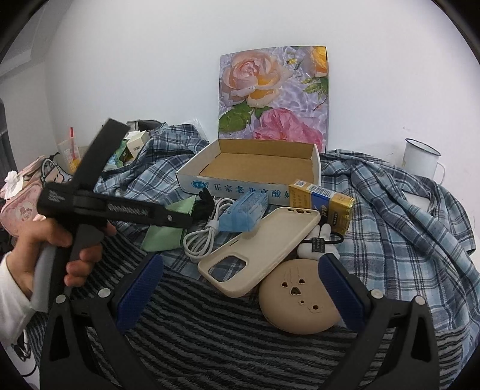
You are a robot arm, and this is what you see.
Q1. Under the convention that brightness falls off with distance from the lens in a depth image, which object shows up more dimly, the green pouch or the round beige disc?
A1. the green pouch

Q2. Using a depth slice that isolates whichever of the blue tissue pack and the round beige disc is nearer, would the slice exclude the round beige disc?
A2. no

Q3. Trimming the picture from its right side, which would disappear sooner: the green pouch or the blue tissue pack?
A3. the blue tissue pack

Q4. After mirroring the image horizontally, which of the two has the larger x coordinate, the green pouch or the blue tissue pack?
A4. the green pouch

